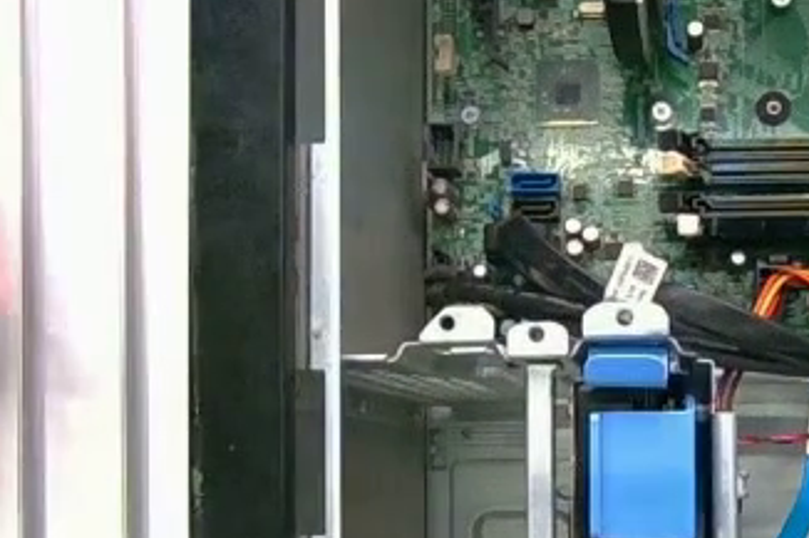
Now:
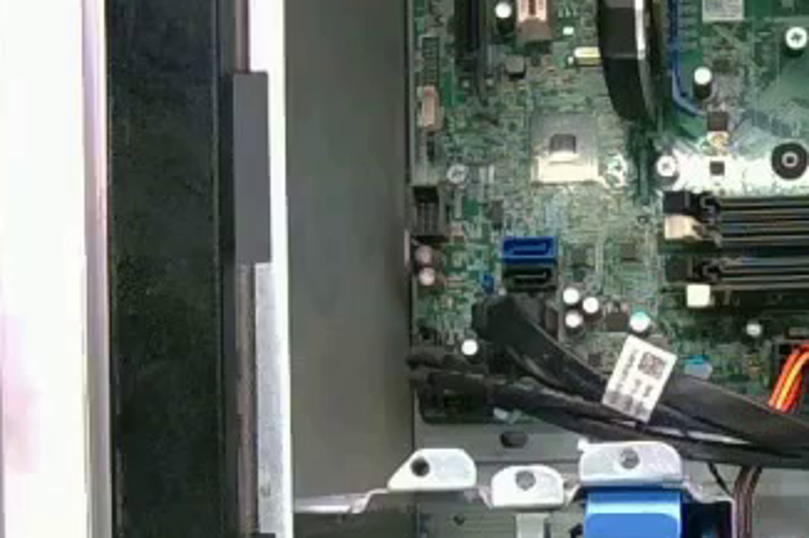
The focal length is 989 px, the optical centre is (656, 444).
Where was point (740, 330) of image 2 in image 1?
[726, 260]
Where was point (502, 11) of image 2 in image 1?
out of view
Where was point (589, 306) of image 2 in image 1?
[589, 235]
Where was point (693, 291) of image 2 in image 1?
[683, 221]
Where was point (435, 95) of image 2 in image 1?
[451, 43]
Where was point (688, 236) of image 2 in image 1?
[680, 172]
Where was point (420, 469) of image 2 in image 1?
[446, 324]
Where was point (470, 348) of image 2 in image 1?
[480, 271]
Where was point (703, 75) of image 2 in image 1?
[696, 28]
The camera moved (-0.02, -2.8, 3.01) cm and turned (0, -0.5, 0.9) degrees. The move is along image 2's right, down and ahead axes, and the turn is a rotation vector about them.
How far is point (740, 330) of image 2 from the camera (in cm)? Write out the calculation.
Match in image 1: (726, 260)
Lens distortion: small
With the camera's turn undone = (726, 260) rotated by (0, 0.5, -0.9) degrees = (732, 259)
Shift in y = 259 − 330 = -71 px
Pixels from centre = 259 − 444 = -185 px
Depth = (focal length × move down − pixels from centre × move ahead) / shift = (989 × (-2.8) − (-185) × 3.01) / (-71) = (-2769.2 − (-556.85)) / (-71) = -2212.35 / (-71) = 31.2 cm
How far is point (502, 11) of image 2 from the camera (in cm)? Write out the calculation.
Match in image 1: out of view, so can't triangulate
Depth by eye ≈ 30.3 cm
